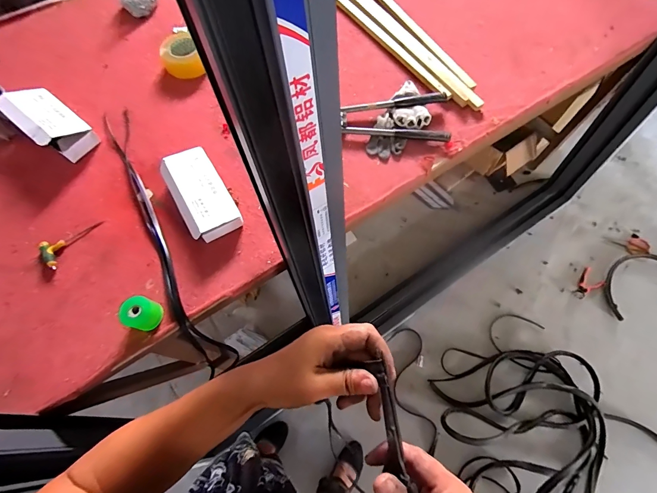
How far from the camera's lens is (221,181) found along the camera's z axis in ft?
2.609

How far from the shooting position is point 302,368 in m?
0.290

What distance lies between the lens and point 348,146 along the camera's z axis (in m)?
0.869

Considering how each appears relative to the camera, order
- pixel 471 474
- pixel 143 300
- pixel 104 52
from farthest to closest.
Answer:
1. pixel 471 474
2. pixel 104 52
3. pixel 143 300

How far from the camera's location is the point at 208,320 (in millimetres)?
1409

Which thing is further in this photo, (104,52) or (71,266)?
(104,52)

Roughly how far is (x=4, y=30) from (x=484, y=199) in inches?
79.57

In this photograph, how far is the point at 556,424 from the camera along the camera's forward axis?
132.0cm

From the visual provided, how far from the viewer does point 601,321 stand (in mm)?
1523

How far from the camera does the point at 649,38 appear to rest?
3.392 ft

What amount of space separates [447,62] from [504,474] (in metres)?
1.426

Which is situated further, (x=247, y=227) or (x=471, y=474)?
(x=471, y=474)

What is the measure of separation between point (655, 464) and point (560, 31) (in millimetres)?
1636

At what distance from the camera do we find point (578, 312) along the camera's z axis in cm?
153.0

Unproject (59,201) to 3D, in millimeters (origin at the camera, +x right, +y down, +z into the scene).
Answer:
(-646, -108, 811)

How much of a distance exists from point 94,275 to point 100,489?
1.764 ft

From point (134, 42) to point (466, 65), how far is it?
0.992 metres

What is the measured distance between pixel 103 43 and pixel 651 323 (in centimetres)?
242.1

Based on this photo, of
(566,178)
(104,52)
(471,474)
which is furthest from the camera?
(566,178)

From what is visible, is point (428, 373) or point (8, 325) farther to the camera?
point (428, 373)

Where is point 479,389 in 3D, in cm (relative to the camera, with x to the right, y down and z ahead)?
(60.0, 56.9, 134.6)

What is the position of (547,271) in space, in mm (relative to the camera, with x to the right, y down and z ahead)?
(1019, 115, 1576)

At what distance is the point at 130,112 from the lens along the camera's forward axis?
0.906 m
